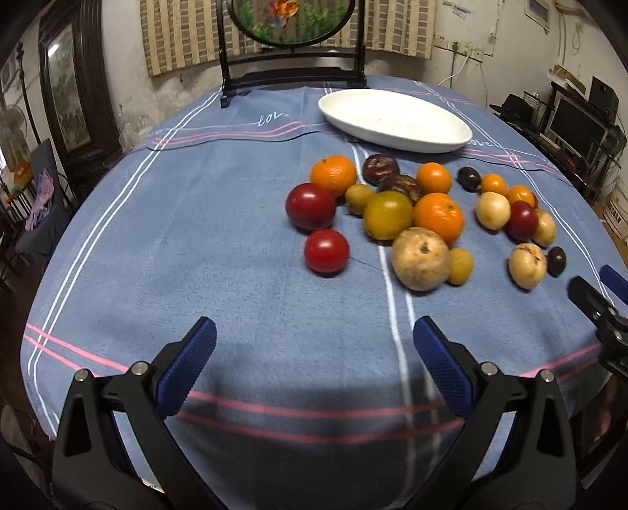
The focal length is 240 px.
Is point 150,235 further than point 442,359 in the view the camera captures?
Yes

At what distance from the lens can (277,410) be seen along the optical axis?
104 mm

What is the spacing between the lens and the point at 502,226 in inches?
7.31

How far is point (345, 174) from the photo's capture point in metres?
0.20

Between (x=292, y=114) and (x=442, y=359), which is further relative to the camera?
(x=292, y=114)

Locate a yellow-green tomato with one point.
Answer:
[387, 215]

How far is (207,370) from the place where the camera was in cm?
12.1

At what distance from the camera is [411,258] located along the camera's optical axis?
150 mm

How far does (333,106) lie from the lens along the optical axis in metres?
0.36

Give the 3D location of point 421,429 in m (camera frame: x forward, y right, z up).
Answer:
(0.090, 0.056, -0.094)

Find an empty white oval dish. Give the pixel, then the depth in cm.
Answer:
[395, 120], 36.2 cm

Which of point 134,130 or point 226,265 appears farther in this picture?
point 134,130

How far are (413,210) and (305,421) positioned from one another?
16.5 cm

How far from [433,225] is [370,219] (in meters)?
0.05

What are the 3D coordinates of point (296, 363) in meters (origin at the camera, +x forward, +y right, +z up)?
(0.127, -0.010, -0.065)

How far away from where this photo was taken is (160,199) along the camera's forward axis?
0.24m

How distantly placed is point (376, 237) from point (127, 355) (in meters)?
0.21

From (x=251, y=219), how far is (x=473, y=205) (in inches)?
9.29

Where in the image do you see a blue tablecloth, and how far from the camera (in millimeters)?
[236,283], 167 millimeters

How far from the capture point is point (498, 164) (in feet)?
0.95
